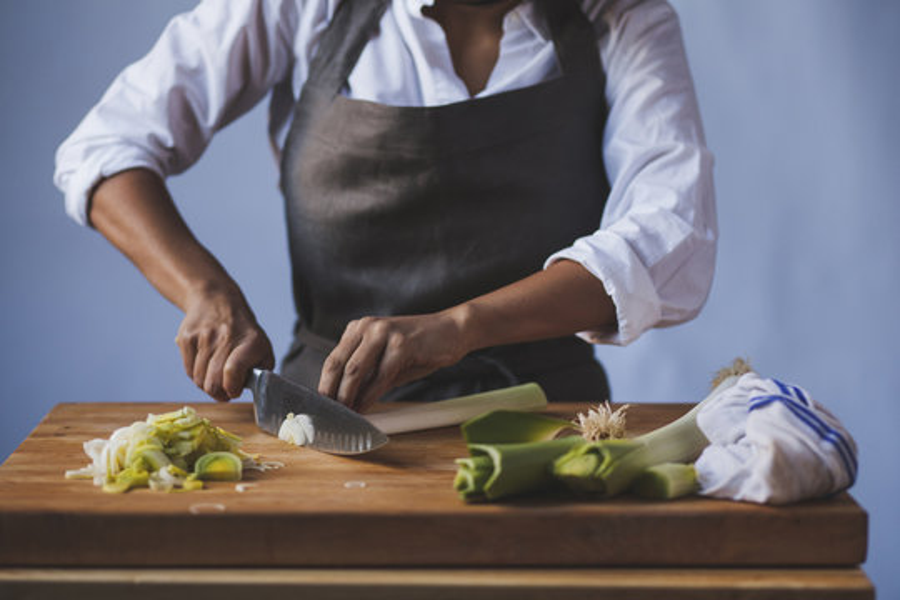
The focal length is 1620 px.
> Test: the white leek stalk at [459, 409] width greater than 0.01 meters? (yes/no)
yes
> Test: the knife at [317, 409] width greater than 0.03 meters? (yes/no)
yes
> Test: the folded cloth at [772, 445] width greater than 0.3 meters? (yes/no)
no
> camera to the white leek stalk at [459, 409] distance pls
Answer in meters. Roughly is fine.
About 1.74 meters.
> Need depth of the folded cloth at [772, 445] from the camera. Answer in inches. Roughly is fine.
Its depth is about 57 inches.
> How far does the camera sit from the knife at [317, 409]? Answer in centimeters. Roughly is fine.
About 166 centimeters.
